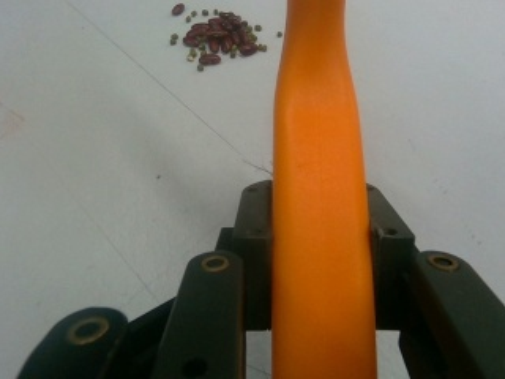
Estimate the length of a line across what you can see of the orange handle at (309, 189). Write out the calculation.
True span ≈ 2.2 cm
Endpoints: (274, 191), (366, 188)
Span in pixels = √((366 - 274)² + (191 - 188)²) = 92 px
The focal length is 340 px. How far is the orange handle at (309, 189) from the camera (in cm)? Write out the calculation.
Depth = focal length × true span / span in pixels = 340 × 2.2 / 92 = 8.1 cm
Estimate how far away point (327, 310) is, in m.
0.07
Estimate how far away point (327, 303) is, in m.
0.07
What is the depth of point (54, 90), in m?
0.24
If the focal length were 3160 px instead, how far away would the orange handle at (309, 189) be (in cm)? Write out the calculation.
Depth = focal length × true span / span in pixels = 3160 × 2.2 / 92 = 75.6 cm
